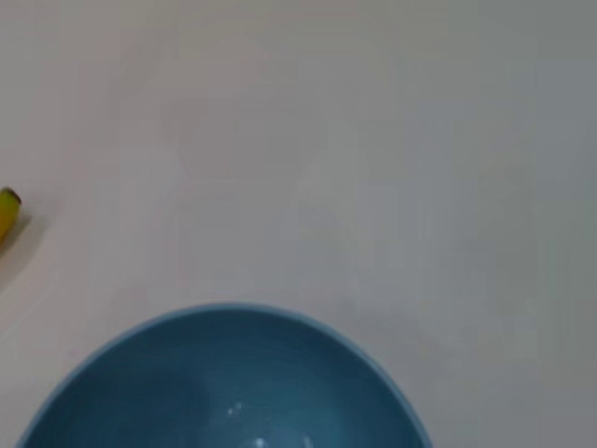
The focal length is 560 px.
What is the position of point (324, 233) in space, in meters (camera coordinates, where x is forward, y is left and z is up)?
(0.326, -0.011, -0.005)

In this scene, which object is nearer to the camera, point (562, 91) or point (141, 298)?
point (141, 298)

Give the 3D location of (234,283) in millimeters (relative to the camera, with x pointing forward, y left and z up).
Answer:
(310, 39, -32)

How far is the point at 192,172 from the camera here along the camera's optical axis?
0.349 m

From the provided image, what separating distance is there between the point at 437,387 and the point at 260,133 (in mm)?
188

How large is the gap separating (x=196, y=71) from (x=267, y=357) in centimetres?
22.7

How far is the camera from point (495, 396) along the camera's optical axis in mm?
279

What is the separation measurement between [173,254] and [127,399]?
0.101 meters

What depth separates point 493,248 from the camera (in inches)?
12.57

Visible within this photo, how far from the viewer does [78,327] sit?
0.299 metres

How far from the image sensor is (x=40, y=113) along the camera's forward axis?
0.375 m

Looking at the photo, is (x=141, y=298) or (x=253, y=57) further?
(x=253, y=57)

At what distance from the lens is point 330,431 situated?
0.252m

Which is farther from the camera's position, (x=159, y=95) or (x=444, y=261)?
(x=159, y=95)

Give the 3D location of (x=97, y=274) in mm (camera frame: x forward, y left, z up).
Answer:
(315, 115, -27)

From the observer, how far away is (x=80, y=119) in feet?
1.220

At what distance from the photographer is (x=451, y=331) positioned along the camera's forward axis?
11.65 inches

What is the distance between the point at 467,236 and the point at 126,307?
7.61 inches

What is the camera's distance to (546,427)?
0.272 meters

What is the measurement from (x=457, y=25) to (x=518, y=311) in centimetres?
22.1

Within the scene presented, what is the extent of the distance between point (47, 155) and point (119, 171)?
0.049 m
